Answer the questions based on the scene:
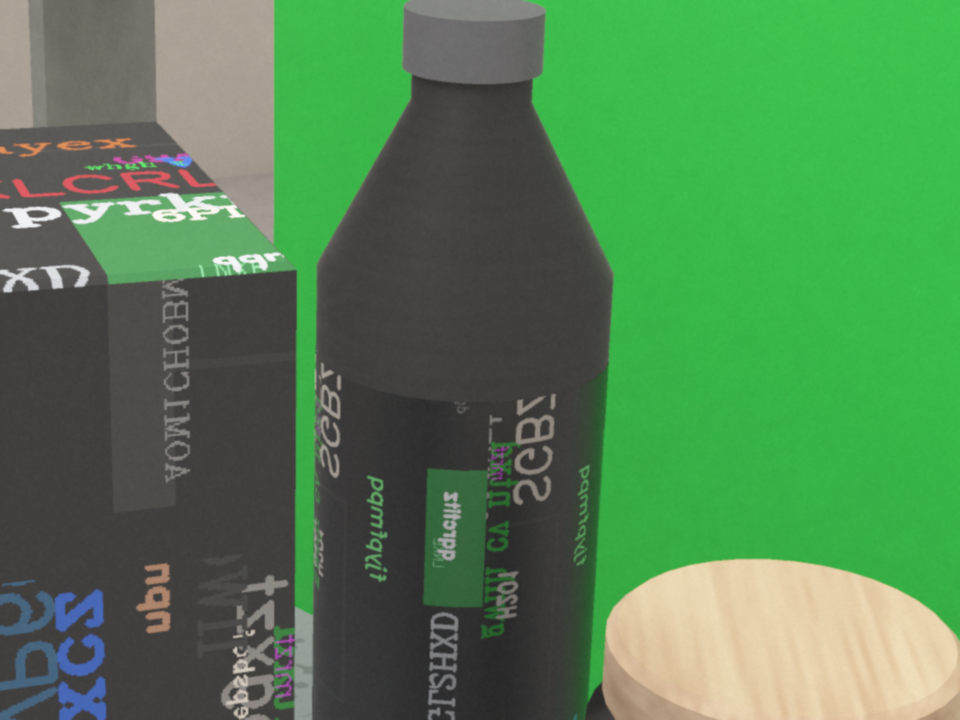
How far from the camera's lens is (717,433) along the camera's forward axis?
91.7cm

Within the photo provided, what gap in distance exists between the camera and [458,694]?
0.451 metres

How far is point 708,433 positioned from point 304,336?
0.879 feet

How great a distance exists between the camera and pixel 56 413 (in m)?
0.213

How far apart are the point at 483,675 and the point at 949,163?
16.76 inches

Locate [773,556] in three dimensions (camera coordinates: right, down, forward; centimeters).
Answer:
(13.0, 8.7, 91.2)

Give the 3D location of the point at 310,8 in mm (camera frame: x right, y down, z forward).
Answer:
(-86, -177, 1036)

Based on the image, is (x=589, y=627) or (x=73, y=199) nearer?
(x=73, y=199)

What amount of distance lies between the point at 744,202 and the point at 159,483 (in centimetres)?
67.9

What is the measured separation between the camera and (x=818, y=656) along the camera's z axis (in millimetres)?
362

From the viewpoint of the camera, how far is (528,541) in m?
0.443

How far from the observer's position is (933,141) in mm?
808

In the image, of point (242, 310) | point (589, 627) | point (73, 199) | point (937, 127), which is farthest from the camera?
point (937, 127)

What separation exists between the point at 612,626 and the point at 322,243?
2.346 ft

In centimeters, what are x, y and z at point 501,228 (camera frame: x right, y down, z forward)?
(0.4, -2.7, 42.5)

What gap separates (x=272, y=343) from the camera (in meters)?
0.219

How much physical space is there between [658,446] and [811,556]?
91mm

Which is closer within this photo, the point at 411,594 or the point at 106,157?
the point at 106,157

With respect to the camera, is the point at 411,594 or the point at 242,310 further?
the point at 411,594

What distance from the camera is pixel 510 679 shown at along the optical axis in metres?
0.453

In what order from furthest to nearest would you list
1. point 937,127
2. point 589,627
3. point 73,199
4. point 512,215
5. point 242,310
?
point 937,127
point 589,627
point 512,215
point 73,199
point 242,310

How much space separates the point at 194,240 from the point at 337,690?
0.257 meters

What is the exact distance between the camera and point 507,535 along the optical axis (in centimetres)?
44.0
